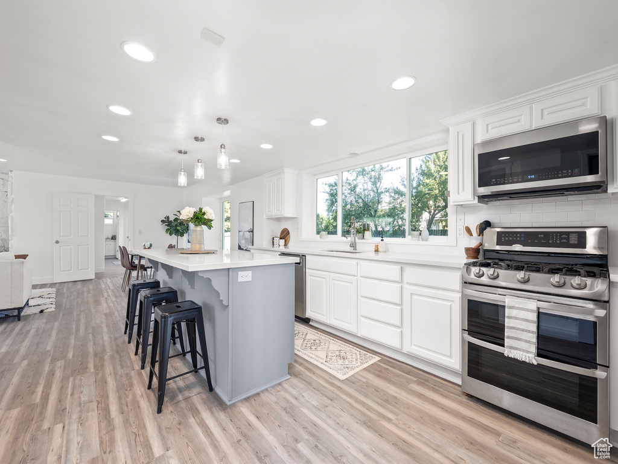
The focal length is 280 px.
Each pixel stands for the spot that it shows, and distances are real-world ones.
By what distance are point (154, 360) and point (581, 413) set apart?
2.70 meters

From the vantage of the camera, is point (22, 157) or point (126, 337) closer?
point (126, 337)

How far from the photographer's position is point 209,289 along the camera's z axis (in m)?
2.21

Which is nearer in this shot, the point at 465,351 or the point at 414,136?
the point at 465,351

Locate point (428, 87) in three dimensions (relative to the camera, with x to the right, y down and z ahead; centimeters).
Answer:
(86, -104, 203)

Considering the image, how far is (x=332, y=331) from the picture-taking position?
134 inches

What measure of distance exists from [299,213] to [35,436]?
3.65 metres

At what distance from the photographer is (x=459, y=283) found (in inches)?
87.1

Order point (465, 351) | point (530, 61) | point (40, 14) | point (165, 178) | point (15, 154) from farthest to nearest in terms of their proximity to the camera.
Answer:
point (165, 178) → point (15, 154) → point (465, 351) → point (530, 61) → point (40, 14)

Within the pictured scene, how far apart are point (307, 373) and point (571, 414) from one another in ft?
5.64

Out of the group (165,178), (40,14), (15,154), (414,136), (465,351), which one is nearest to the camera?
(40,14)

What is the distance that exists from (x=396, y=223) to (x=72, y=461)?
3.35 m

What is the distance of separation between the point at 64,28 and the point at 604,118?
3.16 meters

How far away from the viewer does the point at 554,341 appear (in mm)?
1681

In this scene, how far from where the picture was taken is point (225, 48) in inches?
63.9

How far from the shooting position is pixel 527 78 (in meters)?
1.88

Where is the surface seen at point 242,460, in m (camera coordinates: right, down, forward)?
(-0.34, 1.19, 1.47)

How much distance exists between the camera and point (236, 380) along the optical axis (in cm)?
201

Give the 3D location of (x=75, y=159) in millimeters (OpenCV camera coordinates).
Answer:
(-3566, -1109, 4305)

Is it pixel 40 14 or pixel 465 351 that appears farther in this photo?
pixel 465 351

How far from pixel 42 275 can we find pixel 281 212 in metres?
5.52

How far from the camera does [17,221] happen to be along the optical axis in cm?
572

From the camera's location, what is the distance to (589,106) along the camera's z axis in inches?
73.2
